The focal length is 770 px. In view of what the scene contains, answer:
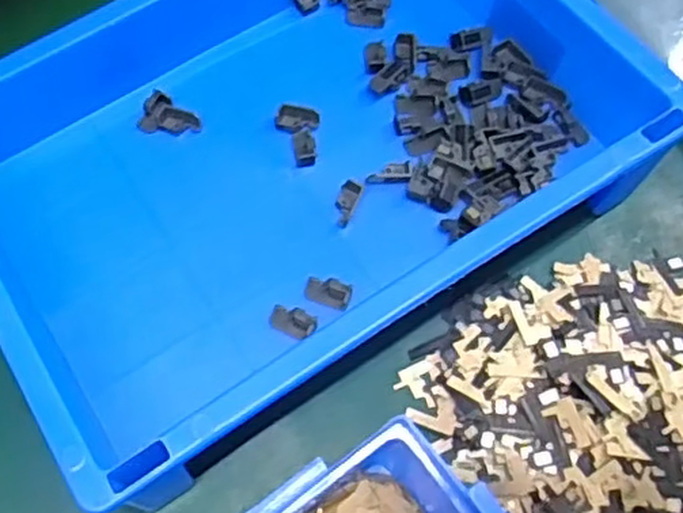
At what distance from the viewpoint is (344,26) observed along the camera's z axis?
42.7 cm

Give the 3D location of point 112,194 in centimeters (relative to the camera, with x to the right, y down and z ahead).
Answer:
(-11.7, -3.2, 38.0)

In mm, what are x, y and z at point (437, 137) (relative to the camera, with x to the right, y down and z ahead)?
(48, -61, 396)

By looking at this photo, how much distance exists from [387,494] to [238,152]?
0.179m

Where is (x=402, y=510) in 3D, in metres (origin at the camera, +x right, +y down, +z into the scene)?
(0.024, 0.106, 0.334)

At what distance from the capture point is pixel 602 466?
1.148 feet

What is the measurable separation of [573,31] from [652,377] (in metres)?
0.166

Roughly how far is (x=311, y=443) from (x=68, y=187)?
6.87 inches

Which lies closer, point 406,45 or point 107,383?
point 107,383

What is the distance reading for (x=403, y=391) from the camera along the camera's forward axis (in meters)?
0.367

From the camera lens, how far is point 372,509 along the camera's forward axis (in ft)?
1.084

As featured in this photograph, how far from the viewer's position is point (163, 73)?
413 mm

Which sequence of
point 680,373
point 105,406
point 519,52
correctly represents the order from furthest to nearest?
1. point 519,52
2. point 680,373
3. point 105,406

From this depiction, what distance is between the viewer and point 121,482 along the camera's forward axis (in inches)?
10.93

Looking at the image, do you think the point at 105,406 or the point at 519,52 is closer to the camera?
the point at 105,406

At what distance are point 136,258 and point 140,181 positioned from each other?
0.043m

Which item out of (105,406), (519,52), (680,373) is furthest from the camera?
(519,52)

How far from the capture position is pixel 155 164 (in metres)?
0.389

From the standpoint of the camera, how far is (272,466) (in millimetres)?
349

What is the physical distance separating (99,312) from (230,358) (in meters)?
0.066

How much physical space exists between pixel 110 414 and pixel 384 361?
13.0 cm

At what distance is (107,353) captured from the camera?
1.138 ft

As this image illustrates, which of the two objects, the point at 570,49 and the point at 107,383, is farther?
the point at 570,49
